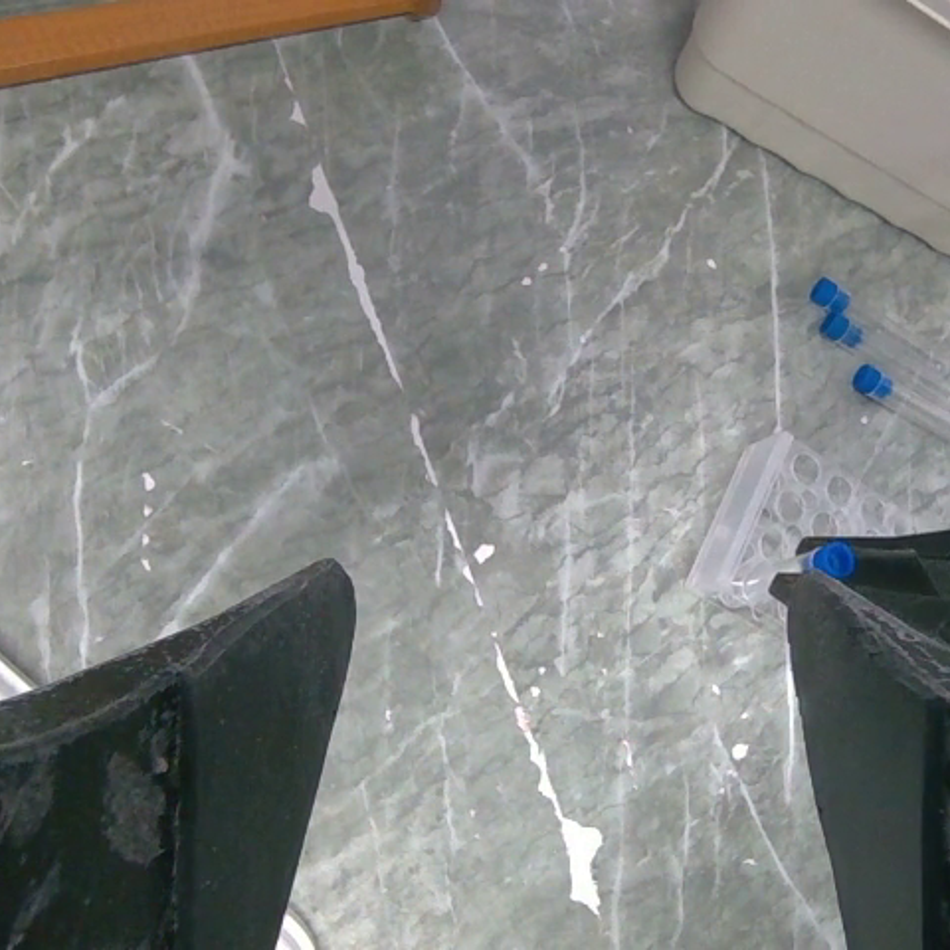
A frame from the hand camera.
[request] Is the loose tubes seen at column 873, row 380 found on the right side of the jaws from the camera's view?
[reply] yes
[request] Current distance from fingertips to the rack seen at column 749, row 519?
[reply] 9.9 inches
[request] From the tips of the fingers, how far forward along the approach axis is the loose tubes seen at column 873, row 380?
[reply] 8.8 inches
